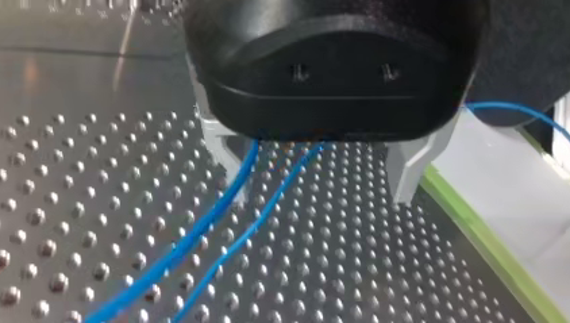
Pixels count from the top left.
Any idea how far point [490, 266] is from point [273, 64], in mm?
391 mm
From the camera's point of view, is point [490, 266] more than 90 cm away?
no
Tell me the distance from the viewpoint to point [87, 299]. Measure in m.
0.202 m
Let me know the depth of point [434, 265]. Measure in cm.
35.0 cm
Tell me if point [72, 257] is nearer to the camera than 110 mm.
no
